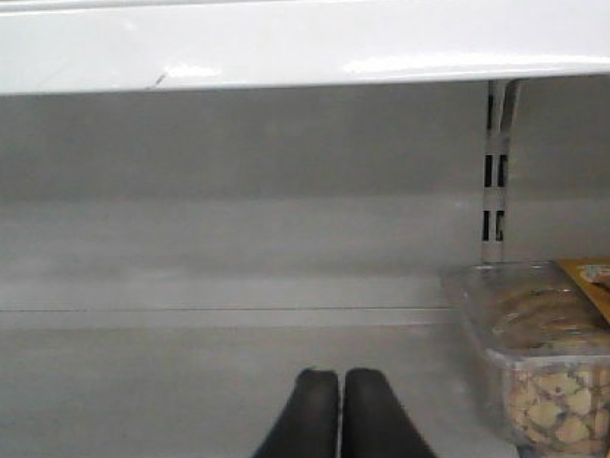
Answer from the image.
Operator: Let me know the depth of the point at (212, 331).
a) 3200 millimetres b) 674 millimetres c) 310 millimetres d) 1469 millimetres
Robot: b
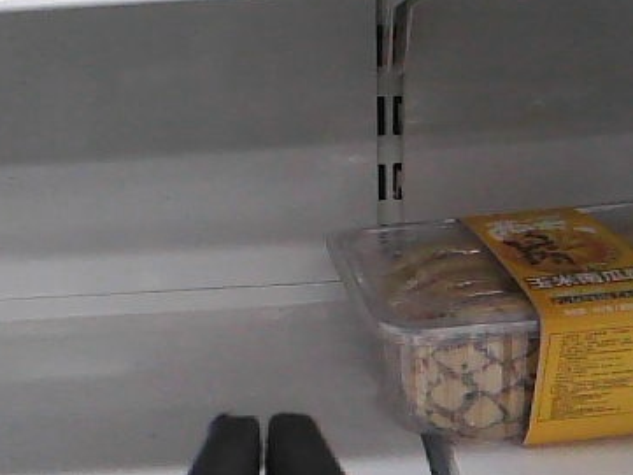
Operator: Let me know the depth of the point at (237, 291).
a) 1325 millimetres b) 661 millimetres
Robot: b
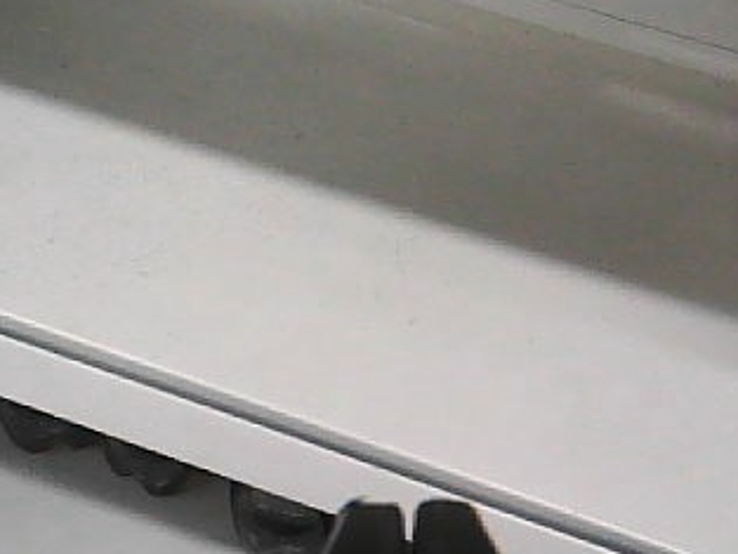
Operator: Let me know the depth of the point at (411, 302).
a) 274 millimetres b) 506 millimetres
Robot: b
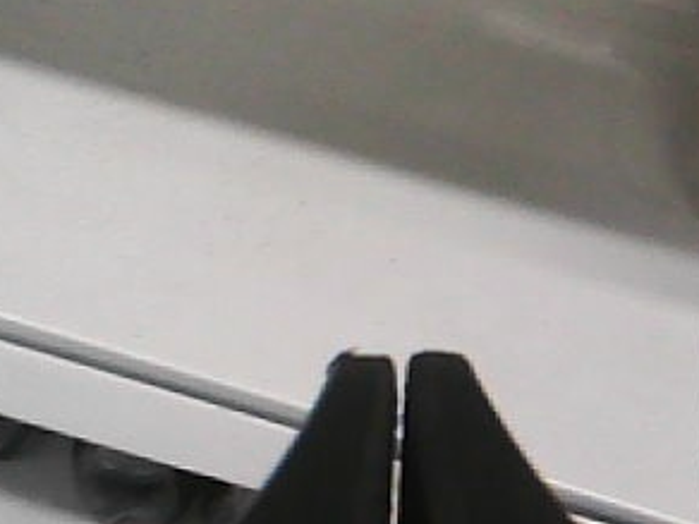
Operator: Let me know the depth of the point at (405, 455).
a) 100 millimetres b) 52 millimetres
Robot: a
